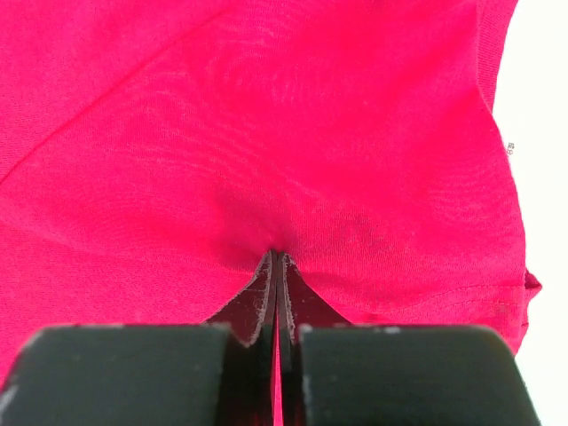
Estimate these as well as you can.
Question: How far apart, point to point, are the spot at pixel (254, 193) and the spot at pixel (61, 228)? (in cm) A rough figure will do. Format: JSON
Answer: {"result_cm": 8}

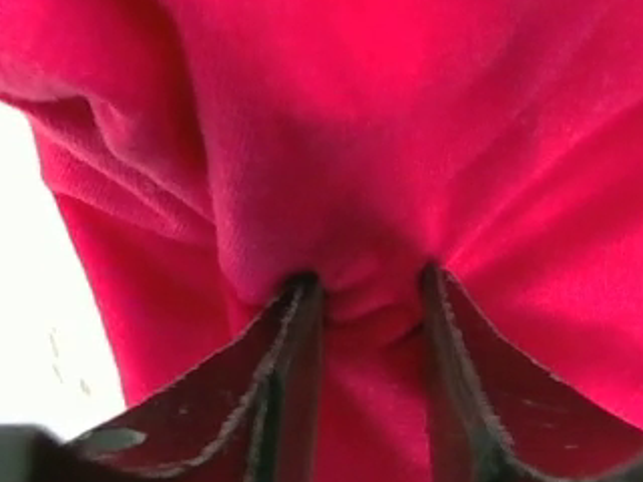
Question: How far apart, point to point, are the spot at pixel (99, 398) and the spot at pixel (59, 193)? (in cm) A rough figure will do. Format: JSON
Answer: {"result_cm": 5}

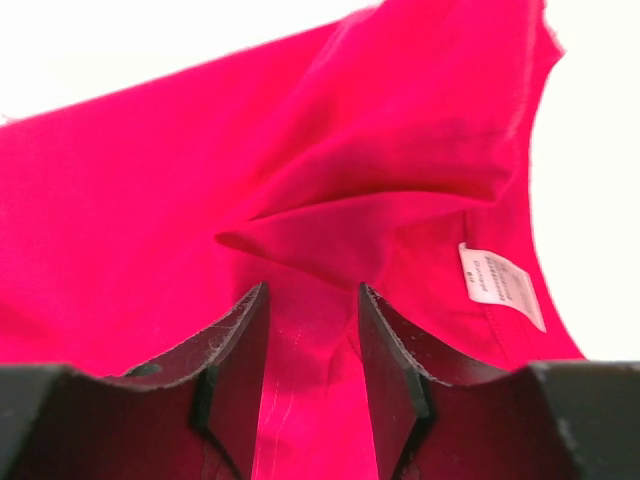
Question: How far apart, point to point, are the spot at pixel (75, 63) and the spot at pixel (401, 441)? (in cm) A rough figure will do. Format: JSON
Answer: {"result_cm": 19}

